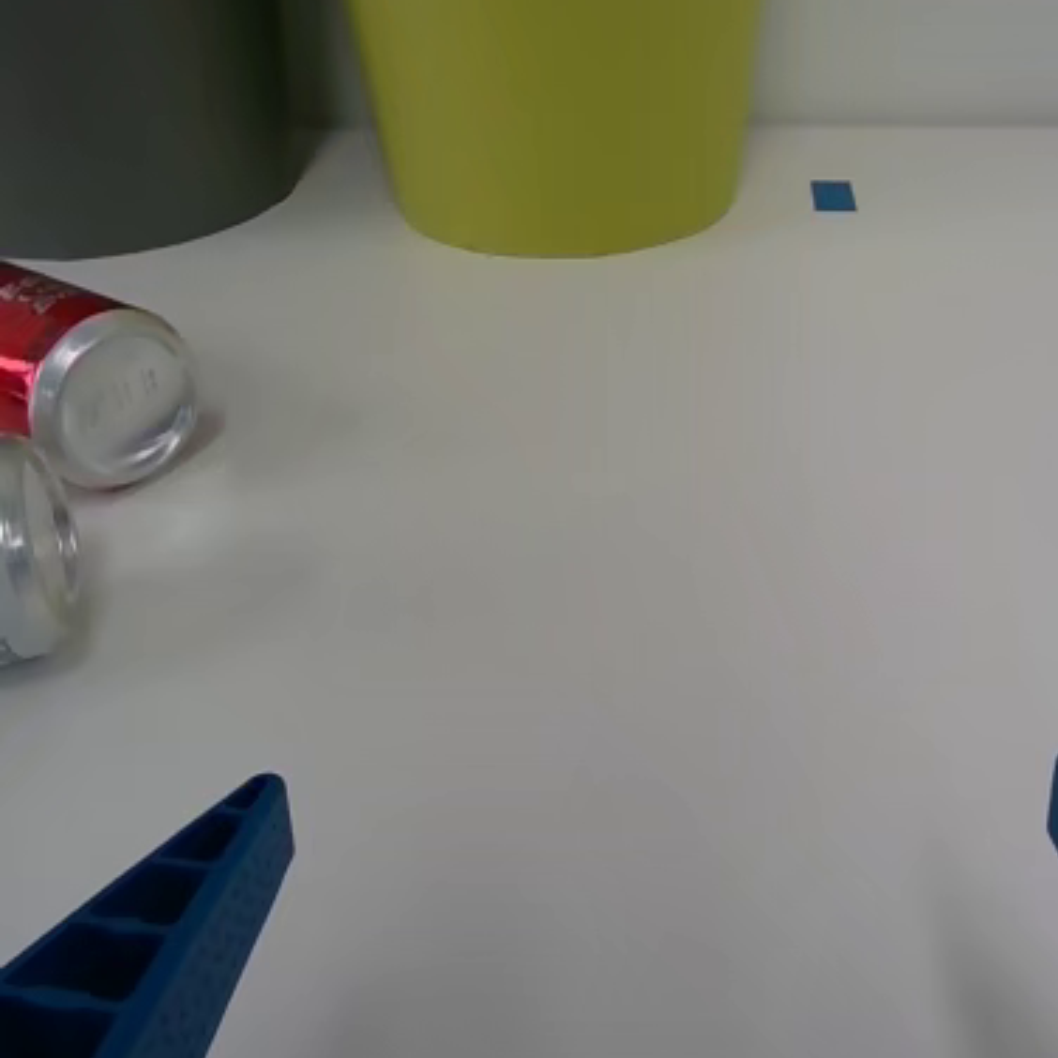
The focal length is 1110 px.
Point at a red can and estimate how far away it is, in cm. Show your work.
Position in the image: (99, 395)
Edge pixels: (98, 296), (98, 488)
Span in pixels = 488 - 296 = 192 px
Actual span ≈ 5.4 cm
Distance from the camera = focal length · actual span / span in pixels = 1110 · 5.4 / 192 = 31.2 cm
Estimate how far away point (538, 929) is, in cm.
20.6
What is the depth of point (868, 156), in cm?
55.8
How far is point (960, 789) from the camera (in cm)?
23.4
